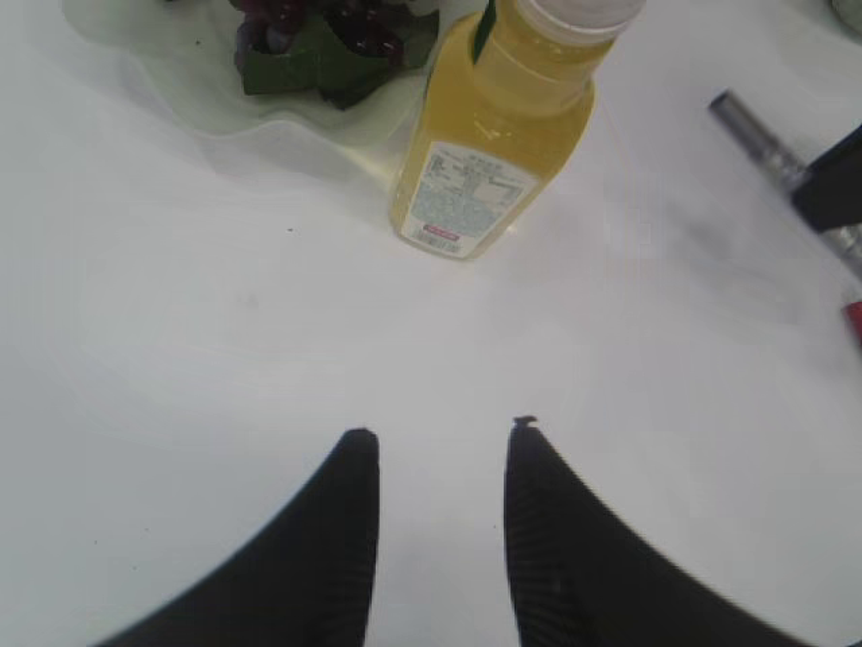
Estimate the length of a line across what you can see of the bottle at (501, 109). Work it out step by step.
True span: about 5.7 cm
Endpoints: (431, 77), (575, 144)
Span in the image = sqrt((575 - 431)^2 + (144 - 77)^2) = 159 px
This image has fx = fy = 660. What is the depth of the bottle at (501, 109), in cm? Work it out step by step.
Depth = focal length * true span / span in the image = 660 * 5.7 / 159 = 23.7 cm
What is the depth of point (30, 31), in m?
0.340
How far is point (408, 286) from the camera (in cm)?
35.2
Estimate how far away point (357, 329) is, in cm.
34.2
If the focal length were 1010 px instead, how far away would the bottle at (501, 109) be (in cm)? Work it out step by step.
Depth = focal length * true span / span in the image = 1010 * 5.7 / 159 = 36.2 cm
